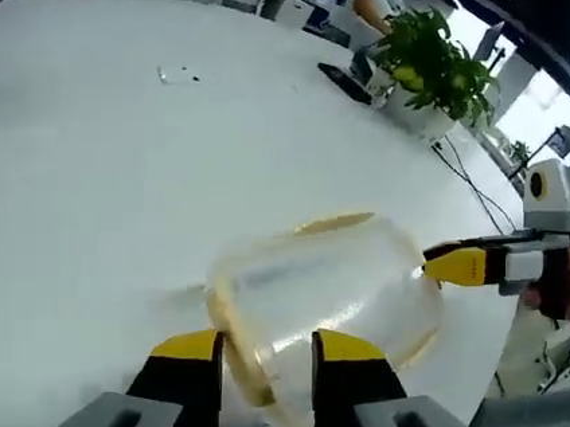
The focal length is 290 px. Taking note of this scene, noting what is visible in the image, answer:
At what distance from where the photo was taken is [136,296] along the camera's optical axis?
0.169 m

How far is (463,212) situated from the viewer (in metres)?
0.539

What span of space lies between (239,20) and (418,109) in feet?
1.910

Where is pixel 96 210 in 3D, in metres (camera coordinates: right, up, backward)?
(-0.149, 0.001, -0.189)

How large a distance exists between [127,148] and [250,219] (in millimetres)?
140

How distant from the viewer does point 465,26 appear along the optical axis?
389.0 centimetres

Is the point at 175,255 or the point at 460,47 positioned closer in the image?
the point at 175,255

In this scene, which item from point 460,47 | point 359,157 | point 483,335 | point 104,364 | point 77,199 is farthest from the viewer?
point 460,47

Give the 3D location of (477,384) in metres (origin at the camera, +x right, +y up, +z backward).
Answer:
(0.248, -0.220, -0.249)

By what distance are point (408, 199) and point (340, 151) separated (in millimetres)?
138

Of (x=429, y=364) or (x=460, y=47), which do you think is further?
(x=460, y=47)

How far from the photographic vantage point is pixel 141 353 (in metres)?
0.147

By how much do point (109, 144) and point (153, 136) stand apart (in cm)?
5.0

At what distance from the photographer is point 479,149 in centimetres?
126.7

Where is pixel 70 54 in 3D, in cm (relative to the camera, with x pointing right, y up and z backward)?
(-31.9, 23.7, -28.4)

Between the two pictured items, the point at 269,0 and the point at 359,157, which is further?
the point at 269,0

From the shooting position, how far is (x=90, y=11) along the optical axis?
15.73 inches

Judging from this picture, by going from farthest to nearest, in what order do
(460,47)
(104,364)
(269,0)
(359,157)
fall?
(269,0) → (460,47) → (359,157) → (104,364)

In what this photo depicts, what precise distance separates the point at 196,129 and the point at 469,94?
2.060 feet

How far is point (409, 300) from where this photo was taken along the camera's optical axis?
18.2 centimetres

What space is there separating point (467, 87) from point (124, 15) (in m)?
0.808

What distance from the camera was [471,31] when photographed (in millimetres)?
3839

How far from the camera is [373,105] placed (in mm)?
684
